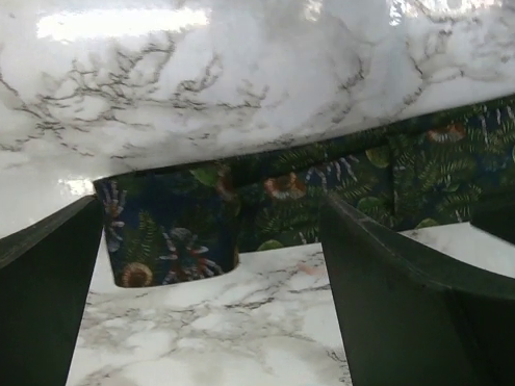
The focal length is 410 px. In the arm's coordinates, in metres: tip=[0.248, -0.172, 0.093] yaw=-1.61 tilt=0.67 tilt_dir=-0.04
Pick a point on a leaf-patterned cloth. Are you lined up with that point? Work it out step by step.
Leaf-patterned cloth: pixel (179, 225)
Spot straight below the gripper: (211, 177)
Gap right in the image: about -0.015 m
Gap up in the image: about -0.022 m
Image right, in the arm's axes = (cos(yaw), sin(yaw)) = (cos(-1.61), sin(-1.61)) = (-0.039, -0.999)
Image up, in the arm's axes = (-sin(yaw), cos(yaw)) = (0.999, -0.039)
Move = gap right * image right + gap up * image up = -0.015 * (-0.039, -0.999) + (-0.022) * (0.999, -0.039) = (-0.021, 0.016) m
New position = tip + move = (0.248, -0.172) + (-0.021, 0.016) = (0.227, -0.156) m
Length of the move = sqrt((-0.021)^2 + 0.016^2) = 0.026 m
Lined up (within 0.02 m)? 0.026 >= 0.02, so no
